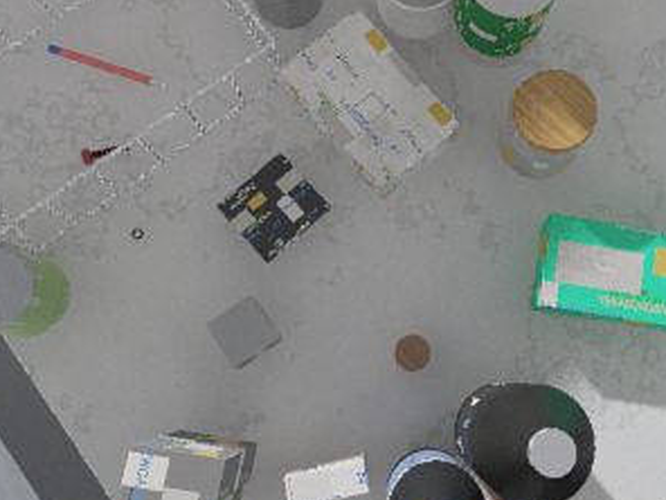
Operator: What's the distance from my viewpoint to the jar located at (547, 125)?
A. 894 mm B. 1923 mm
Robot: A. 894 mm
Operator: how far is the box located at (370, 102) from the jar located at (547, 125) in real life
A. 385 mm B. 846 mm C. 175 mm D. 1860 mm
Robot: C. 175 mm
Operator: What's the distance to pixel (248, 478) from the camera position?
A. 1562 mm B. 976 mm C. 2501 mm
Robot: B. 976 mm
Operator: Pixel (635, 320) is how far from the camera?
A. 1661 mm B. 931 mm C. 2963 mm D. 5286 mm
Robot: B. 931 mm
